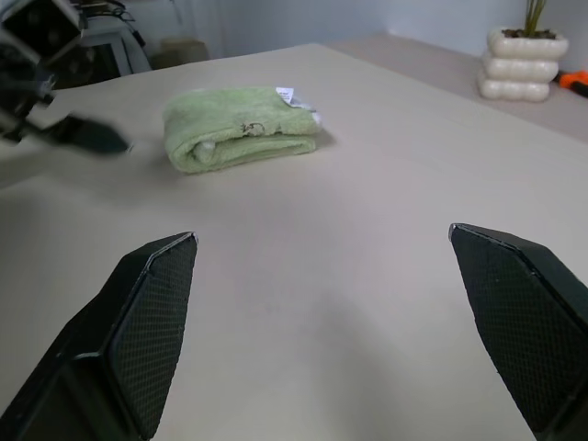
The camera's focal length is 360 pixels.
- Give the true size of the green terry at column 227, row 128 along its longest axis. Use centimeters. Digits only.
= 14.7
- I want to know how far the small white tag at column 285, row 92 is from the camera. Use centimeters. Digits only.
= 40.5
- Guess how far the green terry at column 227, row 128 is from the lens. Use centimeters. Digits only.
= 34.8
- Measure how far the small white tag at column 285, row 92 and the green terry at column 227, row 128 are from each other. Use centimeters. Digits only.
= 9.6
